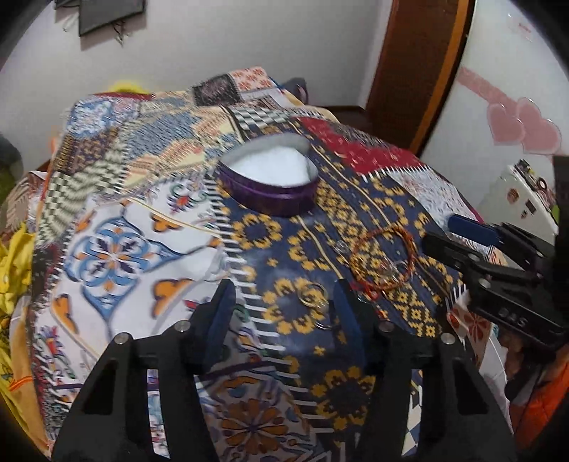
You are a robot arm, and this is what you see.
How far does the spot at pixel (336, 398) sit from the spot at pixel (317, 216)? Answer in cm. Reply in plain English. I get 14.8 cm.
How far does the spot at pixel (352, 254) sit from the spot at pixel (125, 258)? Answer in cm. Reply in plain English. I get 18.3 cm.
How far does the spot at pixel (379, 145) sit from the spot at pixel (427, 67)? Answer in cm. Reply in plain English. I get 167.4 cm.
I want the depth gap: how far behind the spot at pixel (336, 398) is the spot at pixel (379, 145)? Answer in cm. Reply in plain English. Close to 19.3 cm.
